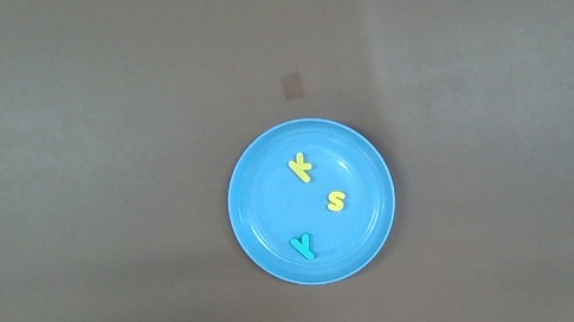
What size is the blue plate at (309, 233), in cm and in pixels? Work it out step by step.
True size ≈ 19.7 cm
Edges: (311, 118), (311, 283)
Apparent size = 283 − 118 = 165 px
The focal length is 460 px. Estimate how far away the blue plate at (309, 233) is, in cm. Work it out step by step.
Depth = focal length × true size / apparent size = 460 × 19.7 / 165 = 54.9 cm
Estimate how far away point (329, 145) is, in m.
0.548
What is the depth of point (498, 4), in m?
0.532
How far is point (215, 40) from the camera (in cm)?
54.6
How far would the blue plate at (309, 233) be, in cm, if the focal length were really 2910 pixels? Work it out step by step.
Depth = focal length × true size / apparent size = 2910 × 19.7 / 165 = 347.4 cm
